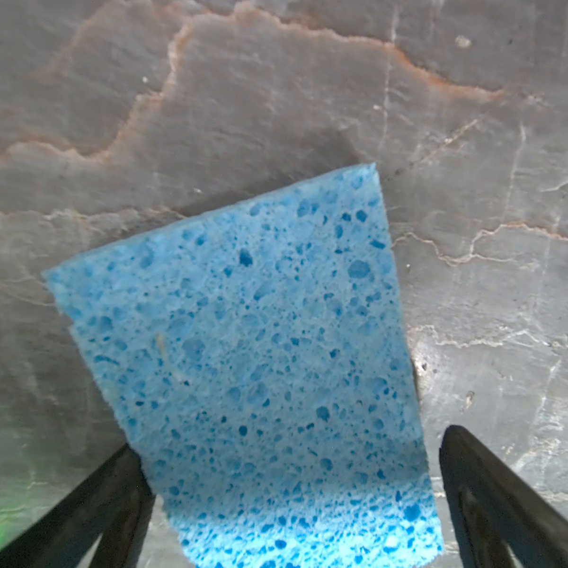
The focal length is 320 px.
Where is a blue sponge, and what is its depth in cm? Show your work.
Pixel: (238, 334)
Edge pixels: (133, 448), (408, 358)
Apparent size = √((408 - 133)² + (448 - 358)²) = 289 px
Physical size ≈ 7.4 cm
Depth = focal length · physical size / apparent size = 320 · 7.4 / 289 = 8.2 cm
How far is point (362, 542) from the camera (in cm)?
9.1
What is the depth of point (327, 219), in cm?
7.1
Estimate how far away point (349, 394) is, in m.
0.081
